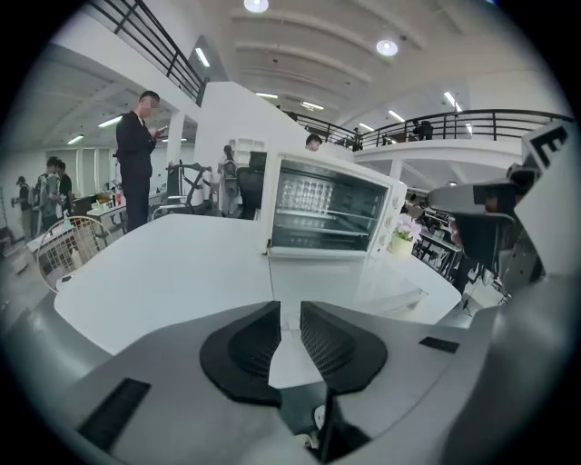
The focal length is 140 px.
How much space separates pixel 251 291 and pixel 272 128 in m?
4.305

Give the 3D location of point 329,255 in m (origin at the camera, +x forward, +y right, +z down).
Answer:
(0.400, 0.122, 0.073)

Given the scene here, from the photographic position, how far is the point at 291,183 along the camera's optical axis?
1.738 ft

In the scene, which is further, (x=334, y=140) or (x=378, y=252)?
(x=334, y=140)

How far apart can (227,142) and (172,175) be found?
1.813 m

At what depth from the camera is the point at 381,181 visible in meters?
0.327

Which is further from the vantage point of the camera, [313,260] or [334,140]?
[334,140]

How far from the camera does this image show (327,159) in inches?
11.11

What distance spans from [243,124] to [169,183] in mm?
2467

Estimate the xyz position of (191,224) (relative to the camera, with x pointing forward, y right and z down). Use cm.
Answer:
(49.0, -40.5, -2.8)

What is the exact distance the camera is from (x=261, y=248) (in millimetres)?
344

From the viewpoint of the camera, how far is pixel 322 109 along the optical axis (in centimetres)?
641.8

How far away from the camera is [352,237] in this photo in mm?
472

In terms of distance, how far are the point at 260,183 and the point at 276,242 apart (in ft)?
3.193

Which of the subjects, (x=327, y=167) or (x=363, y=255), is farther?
(x=363, y=255)

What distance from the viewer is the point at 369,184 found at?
371 millimetres

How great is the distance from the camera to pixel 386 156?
362.3 centimetres
